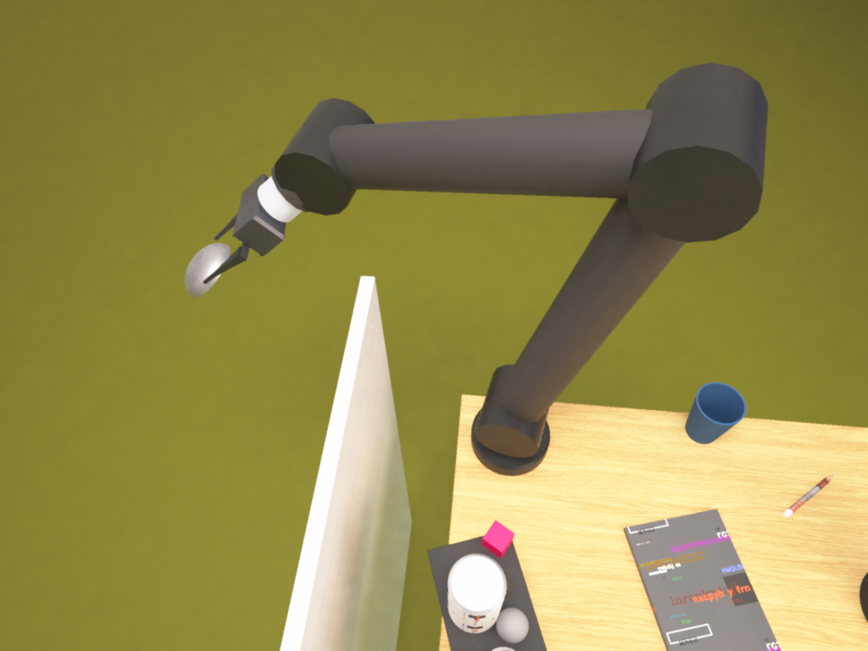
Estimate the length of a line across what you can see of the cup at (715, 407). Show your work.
Physical size ≈ 10.5 cm
Opposite edges: (686, 430), (736, 391)
Size in pixels = sqrt((736 - 686)^2 + (430 - 391)^2) = 63 px
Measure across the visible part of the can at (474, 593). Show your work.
Physical size ≈ 6.3 cm
Opposite edges: (447, 593), (504, 593)
Size in pixels = 504 - 447 = 57 px
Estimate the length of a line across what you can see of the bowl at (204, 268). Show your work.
Physical size ≈ 8.8 cm
Opposite edges: (188, 293), (221, 243)
Size in pixels = sqrt((221 - 188)^2 + (293 - 243)^2) = 60 px
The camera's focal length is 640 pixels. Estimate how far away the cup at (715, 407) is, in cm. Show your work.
Depth = focal length * physical size / size in pixels = 640 * 10.5 / 63 = 106.7 cm
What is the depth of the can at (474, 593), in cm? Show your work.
Depth = focal length * physical size / size in pixels = 640 * 6.3 / 57 = 70.7 cm
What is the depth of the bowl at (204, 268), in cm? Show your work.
Depth = focal length * physical size / size in pixels = 640 * 8.8 / 60 = 93.9 cm
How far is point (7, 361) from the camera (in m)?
2.203
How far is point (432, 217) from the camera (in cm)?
255.4
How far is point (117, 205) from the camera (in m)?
2.627
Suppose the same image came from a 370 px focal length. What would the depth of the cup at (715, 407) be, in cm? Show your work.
Depth = focal length * physical size / size in pixels = 370 * 10.5 / 63 = 61.7 cm
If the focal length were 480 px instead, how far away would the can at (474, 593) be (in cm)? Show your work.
Depth = focal length * physical size / size in pixels = 480 * 6.3 / 57 = 53.1 cm
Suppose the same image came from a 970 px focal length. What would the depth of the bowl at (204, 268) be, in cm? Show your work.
Depth = focal length * physical size / size in pixels = 970 * 8.8 / 60 = 142.3 cm
